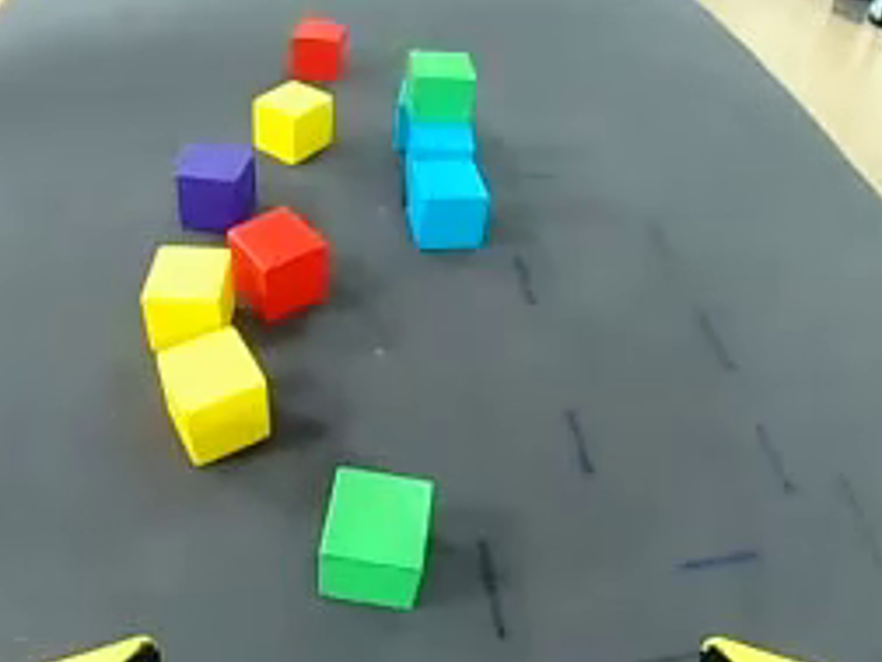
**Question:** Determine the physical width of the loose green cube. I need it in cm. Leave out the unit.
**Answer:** 3.0

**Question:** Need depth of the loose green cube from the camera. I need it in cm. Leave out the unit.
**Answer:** 20.7

